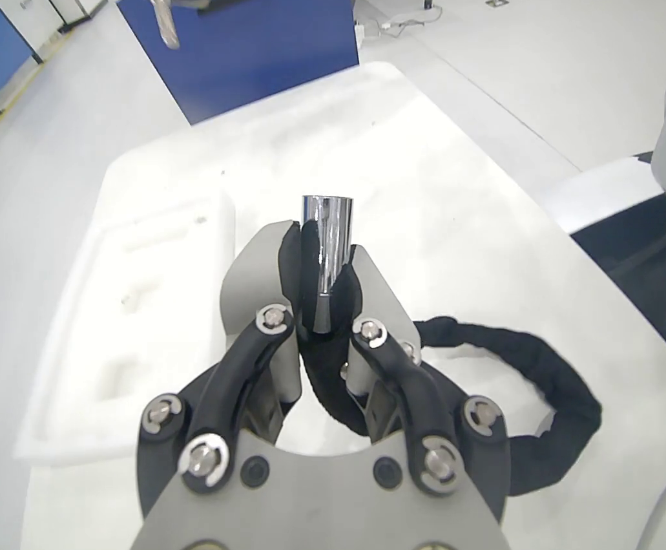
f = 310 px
### What is the distance between the camera and the surface at (119, 56) in m?
The surface at (119, 56) sits about 2.82 m away.

### Pick the farther one: the lock @ (327, 215) or the key @ (165, 26).
My answer is the key.

### Give me the range from the camera to the surface at (231, 511). Measure in m.
It's 0.06 m away.

### What's the camera depth reading for the surface at (83, 214) in m?
Depth: 1.55 m.

### Tell me how far it is between the surface at (83, 214) and the key @ (165, 26). Measure in m.
Around 1.87 m.

### Depth estimate for the surface at (616, 99), please. Measure in m.
1.23 m.

### is the surface at (562, 38) closer than 2.4 m to the camera
yes

